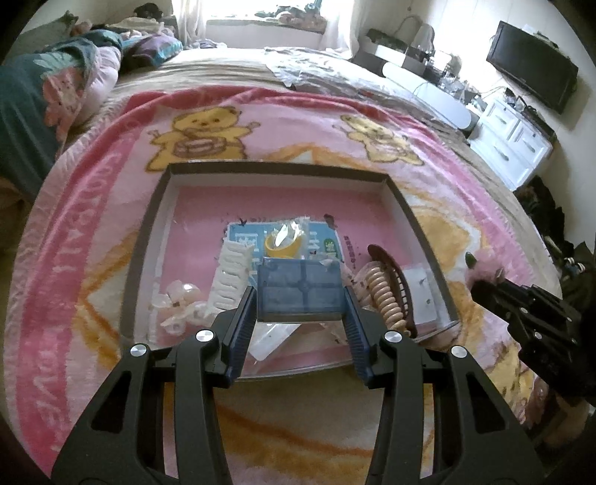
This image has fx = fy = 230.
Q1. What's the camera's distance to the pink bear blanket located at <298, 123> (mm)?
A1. 424 mm

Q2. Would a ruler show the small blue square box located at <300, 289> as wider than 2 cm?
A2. yes

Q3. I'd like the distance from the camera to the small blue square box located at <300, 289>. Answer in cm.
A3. 10 cm

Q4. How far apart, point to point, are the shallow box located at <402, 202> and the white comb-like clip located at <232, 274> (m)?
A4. 0.23 m

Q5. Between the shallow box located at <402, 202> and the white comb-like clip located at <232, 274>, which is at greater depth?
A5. the shallow box

